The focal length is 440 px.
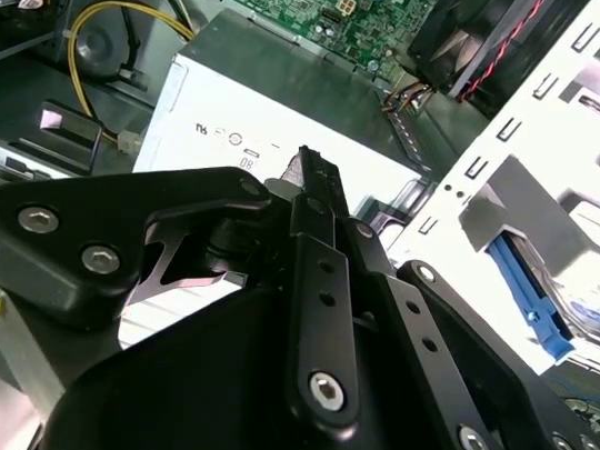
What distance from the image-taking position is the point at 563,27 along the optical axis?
0.177 meters

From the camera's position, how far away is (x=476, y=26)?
0.712 ft

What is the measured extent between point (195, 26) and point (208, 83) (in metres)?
0.149

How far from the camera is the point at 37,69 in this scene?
0.316 m

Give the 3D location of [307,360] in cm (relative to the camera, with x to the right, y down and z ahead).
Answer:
(0.1, 2.0, 6.7)

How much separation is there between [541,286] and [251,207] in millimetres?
299

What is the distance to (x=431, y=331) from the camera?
0.087 meters

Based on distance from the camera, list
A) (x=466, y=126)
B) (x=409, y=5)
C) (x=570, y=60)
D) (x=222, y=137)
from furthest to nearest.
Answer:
(x=409, y=5) → (x=466, y=126) → (x=222, y=137) → (x=570, y=60)

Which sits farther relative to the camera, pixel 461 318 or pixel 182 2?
pixel 182 2

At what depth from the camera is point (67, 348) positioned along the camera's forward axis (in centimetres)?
6.8

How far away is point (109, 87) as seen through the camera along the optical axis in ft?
1.129

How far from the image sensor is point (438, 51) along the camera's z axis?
24.5 cm

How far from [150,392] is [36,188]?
4.5 centimetres

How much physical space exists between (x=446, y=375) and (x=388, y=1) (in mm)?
295

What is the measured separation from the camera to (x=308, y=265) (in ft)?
0.294

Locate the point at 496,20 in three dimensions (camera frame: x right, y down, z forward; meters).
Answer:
(0.091, -0.095, 0.203)

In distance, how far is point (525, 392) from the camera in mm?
87

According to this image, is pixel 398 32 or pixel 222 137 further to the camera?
pixel 398 32

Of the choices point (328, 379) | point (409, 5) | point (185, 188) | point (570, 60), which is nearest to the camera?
point (328, 379)

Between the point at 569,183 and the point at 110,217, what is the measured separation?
0.423 metres

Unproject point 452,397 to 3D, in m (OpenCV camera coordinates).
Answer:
(0.024, 0.028, 0.072)

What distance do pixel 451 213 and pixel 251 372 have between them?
0.175 meters

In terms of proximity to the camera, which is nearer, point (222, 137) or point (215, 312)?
point (215, 312)
